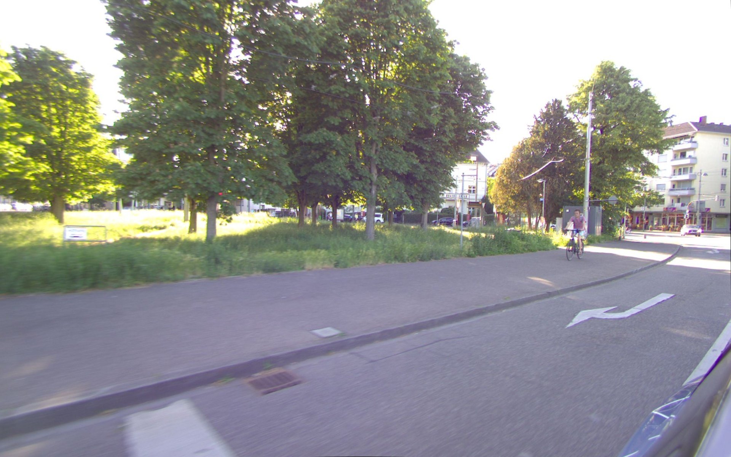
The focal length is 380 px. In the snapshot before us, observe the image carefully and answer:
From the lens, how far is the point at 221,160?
1428cm

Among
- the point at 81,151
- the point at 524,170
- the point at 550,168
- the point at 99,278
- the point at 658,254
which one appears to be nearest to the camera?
the point at 99,278

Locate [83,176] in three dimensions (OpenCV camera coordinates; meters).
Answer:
(-14.85, -2.48, 20.27)

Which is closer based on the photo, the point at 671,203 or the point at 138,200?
the point at 138,200

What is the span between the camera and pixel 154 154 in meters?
14.7

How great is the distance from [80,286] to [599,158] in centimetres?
3521

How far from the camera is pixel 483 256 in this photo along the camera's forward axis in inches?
531

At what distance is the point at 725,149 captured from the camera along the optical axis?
6847 cm

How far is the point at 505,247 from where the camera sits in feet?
50.8

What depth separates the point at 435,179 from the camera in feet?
75.8

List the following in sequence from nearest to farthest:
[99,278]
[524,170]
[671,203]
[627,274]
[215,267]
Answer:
1. [99,278]
2. [215,267]
3. [627,274]
4. [524,170]
5. [671,203]

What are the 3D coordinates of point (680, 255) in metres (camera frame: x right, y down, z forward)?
(15.33, 1.46, 18.13)

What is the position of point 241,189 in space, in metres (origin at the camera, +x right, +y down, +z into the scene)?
(-4.51, -1.27, 14.36)

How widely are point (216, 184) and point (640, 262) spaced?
15719 millimetres

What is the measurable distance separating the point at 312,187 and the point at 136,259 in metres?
16.8

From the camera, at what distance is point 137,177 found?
13851mm

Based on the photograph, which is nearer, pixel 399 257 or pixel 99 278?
pixel 99 278

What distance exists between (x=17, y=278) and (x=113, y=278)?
131 centimetres

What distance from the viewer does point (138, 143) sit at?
603 inches

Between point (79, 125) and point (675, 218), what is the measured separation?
9059 cm

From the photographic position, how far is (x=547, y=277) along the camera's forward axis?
9715 millimetres

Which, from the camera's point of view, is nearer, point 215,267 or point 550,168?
point 215,267

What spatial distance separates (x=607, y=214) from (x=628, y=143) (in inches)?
237
